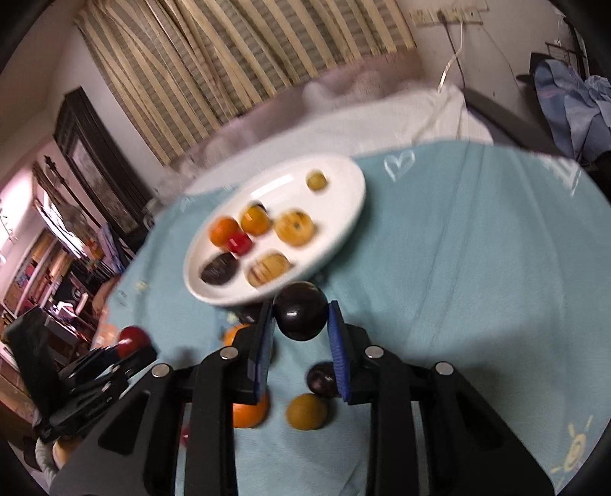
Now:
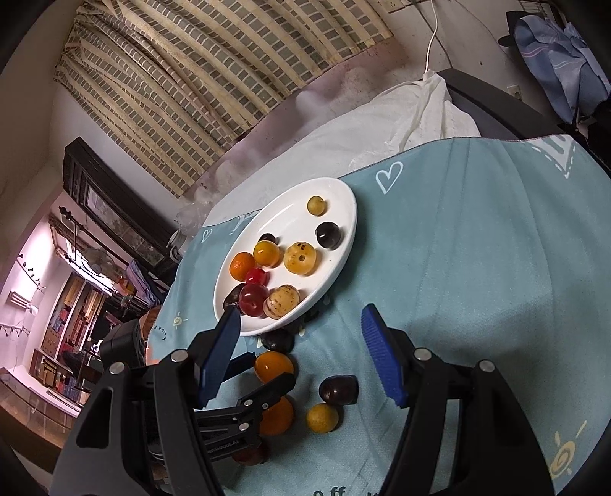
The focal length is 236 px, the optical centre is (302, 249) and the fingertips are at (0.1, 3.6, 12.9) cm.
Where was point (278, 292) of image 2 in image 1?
[268, 257]
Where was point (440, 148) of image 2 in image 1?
[455, 147]
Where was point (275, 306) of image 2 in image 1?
[263, 272]
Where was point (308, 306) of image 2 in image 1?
[297, 281]
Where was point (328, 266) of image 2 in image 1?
[325, 242]
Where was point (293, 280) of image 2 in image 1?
[284, 249]
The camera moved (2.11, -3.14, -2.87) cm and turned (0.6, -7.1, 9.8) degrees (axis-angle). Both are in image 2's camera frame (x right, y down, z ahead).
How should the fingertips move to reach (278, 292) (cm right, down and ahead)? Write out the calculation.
Same point in image 1: (268, 257)
Lens distortion: small
With the camera's turn undone = (268, 257) rotated by (-0.6, 7.1, -9.8) degrees = (299, 263)
Parallax in y = 263 − 292 = -29 px
Pixels from centre = 263 − 249 = 14 px
Depth = (focal length × move down − pixels from centre × move ahead) ÷ parallax = (236 × (-3.14) − 14 × (-2.87)) ÷ (-29) = (-741.04 − (-40.18)) ÷ (-29) = -700.86 ÷ (-29) = 24.2 cm
Right of the camera = (x − centre x) × depth ÷ focal length = (278 − 302) × 24.2 ÷ 236 = -2.5 cm
Down from the camera = (y − centre y) × depth ÷ focal length = (292 − 249) × 24.2 ÷ 236 = 4.4 cm
Offset = (right, down, depth) − fingertips = (-2.5, 4.4, 24.2) − (0.1, 3.6, 12.9) = (-2.6, 0.8, 11.3) cm
Would the fingertips close on that exact spot? no
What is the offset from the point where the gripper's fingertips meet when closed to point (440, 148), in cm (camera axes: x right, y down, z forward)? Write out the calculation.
Same point in image 1: (455, 147)
Lens distortion: too large to triangulate
Depth by eye ≈ 21.8 cm
Right of the camera ≈ 15.9 cm
Down from the camera ≈ -11.6 cm
Offset = (right, down, depth) − fingertips = (15.9, -11.6, 21.8) − (0.1, 3.6, 12.9) = (15.8, -15.2, 8.9) cm
Would the fingertips close on that exact spot? no
